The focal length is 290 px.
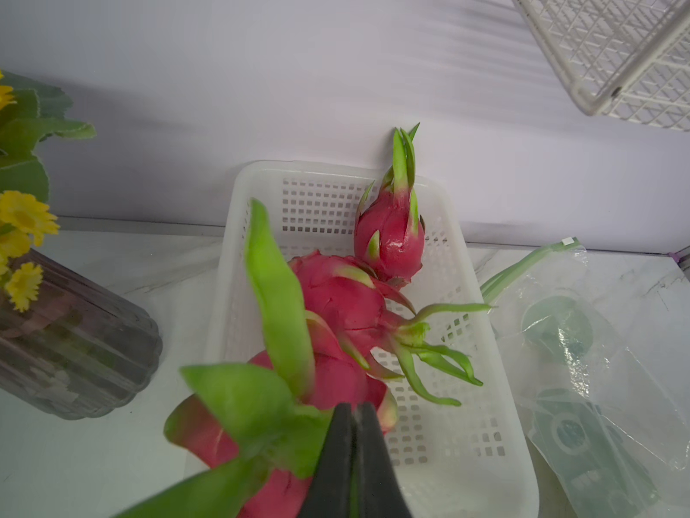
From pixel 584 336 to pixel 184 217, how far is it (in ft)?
2.016

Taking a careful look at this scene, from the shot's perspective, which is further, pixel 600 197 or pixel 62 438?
pixel 600 197

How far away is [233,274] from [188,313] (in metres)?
0.116

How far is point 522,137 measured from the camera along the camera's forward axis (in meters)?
0.339

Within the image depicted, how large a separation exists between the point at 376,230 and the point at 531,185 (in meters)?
0.248

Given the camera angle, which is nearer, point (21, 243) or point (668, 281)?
point (21, 243)

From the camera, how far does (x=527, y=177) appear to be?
15.38 inches

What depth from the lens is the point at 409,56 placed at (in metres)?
0.259

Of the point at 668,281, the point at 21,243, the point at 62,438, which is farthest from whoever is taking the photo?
the point at 668,281

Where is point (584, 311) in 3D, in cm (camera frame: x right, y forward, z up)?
(39.0, 45.9, -8.1)

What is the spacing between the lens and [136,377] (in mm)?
287

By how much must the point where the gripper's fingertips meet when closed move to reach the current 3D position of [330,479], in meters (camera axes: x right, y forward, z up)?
(-0.007, -0.030, 0.003)

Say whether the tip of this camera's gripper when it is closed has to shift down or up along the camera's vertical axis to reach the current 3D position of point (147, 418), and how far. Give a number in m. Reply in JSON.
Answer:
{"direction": "down", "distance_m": 0.097}

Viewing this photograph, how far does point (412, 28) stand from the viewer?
24.1 centimetres

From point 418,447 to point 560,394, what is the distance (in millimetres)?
222

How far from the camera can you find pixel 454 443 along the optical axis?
0.298 m

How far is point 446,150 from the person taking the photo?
1.149 feet

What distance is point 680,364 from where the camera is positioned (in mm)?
443

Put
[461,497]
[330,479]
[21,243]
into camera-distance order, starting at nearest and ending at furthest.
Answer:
[330,479], [21,243], [461,497]

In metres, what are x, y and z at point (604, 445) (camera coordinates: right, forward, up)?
(0.333, 0.361, -0.223)

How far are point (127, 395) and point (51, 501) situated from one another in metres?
0.087

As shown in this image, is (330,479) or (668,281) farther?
(668,281)

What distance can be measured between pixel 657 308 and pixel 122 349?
2.563ft

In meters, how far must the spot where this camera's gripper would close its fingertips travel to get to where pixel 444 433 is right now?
0.274

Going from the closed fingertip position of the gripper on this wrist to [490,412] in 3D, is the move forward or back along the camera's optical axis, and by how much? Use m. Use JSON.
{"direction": "forward", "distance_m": 0.169}

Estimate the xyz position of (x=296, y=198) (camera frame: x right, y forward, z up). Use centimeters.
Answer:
(-6.1, 37.7, 7.3)

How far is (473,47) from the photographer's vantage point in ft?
0.837
